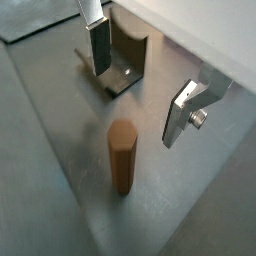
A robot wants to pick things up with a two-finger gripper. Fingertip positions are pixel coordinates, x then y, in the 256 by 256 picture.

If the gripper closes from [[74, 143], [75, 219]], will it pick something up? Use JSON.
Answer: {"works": false, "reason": "misses"}

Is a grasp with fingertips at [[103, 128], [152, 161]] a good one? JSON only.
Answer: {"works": true}

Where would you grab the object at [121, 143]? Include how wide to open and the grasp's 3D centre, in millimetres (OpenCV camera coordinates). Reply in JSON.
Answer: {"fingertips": [[100, 154], [144, 153]], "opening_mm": 53, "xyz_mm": [-3, 23, 187]}

